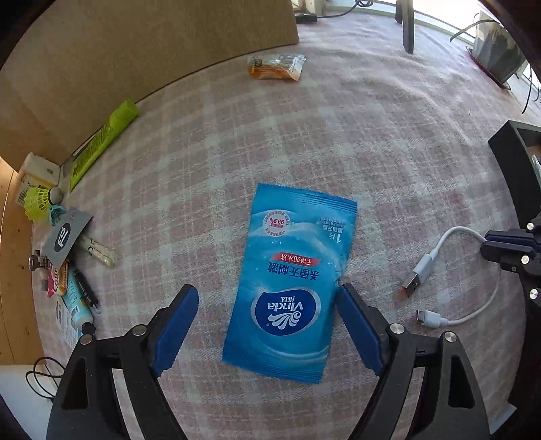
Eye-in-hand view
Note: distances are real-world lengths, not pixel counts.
Distance (the point at column 234, row 76, the point at column 169, row 110): 0.08 metres
deeper object, the point at column 328, row 91 vs the point at column 349, row 240: the point at column 328, row 91
sensor-to-point at column 169, row 110 distance: 0.19 metres
3D distance between the point at column 188, row 65 and the point at column 349, row 240: 0.26 metres
d_depth(the point at column 234, row 76, the point at column 195, row 362): 0.05 metres
range to the point at column 188, row 65: 0.19 metres
the point at column 147, row 266 camera distance: 0.16 metres
